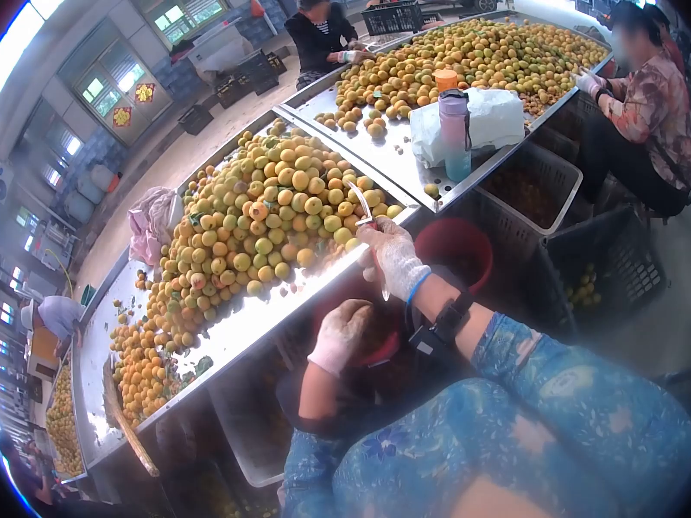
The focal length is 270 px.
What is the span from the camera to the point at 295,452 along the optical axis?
0.291 meters

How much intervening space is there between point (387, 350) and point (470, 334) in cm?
57.1

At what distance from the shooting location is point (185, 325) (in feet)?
2.331

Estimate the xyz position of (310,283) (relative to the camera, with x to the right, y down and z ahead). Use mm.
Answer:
(-86, 61, 662)

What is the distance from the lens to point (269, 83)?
2500mm

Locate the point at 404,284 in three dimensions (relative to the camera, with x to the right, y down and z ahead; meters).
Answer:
(0.080, 0.034, 0.357)

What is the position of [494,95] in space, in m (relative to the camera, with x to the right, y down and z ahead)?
(0.382, -0.422, 0.516)

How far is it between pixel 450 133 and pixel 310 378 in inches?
22.57

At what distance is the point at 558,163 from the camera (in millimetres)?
720

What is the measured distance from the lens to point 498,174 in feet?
3.243

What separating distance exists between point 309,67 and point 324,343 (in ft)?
5.530

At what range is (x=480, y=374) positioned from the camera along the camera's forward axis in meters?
0.302

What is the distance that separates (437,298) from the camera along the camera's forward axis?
335 millimetres

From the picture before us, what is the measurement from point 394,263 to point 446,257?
575mm

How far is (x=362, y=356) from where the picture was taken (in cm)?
79.9

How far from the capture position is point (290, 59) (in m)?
2.758

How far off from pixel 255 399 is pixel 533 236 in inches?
42.34
